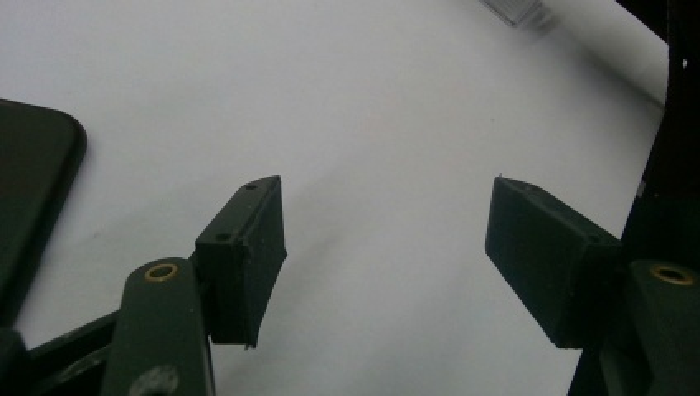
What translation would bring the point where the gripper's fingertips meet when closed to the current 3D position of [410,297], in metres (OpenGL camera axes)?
(0.017, -0.043, -0.051)

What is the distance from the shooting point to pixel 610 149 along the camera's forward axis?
0.925 ft

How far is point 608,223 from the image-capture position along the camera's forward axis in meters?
0.238

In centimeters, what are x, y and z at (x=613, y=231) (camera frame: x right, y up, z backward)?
(17.5, -2.2, -23.6)

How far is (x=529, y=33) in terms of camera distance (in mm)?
322

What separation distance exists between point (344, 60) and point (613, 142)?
0.231 metres

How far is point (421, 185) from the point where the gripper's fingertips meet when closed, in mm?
89

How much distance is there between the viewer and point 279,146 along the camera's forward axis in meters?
0.175

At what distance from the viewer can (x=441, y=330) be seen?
0.160 meters

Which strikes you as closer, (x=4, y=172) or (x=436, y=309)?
(x=4, y=172)

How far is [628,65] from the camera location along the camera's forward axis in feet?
1.199

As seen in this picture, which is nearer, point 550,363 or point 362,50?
point 550,363

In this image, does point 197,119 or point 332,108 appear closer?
point 197,119

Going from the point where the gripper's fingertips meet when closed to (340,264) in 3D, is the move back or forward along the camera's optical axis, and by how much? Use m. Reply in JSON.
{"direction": "forward", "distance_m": 0.046}

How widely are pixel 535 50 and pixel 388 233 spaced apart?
247mm

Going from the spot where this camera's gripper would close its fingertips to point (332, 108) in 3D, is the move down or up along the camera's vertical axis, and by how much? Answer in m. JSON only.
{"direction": "up", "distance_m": 0.052}

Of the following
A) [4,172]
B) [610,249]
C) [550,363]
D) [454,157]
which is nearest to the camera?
[610,249]

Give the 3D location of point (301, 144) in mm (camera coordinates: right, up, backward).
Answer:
(-24, 27, -180)

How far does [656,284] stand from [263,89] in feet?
0.573

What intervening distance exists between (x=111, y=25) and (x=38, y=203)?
10.2 cm

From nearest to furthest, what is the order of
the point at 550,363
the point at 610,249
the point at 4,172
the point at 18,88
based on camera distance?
the point at 610,249 → the point at 4,172 → the point at 18,88 → the point at 550,363

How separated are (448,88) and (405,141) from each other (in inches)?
2.60

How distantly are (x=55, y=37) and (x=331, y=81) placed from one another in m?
0.130

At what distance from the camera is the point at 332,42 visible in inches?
8.77

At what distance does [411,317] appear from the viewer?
0.158m

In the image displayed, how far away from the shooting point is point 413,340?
154 millimetres

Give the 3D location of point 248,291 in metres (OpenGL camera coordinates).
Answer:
(-0.021, -0.019, -0.074)
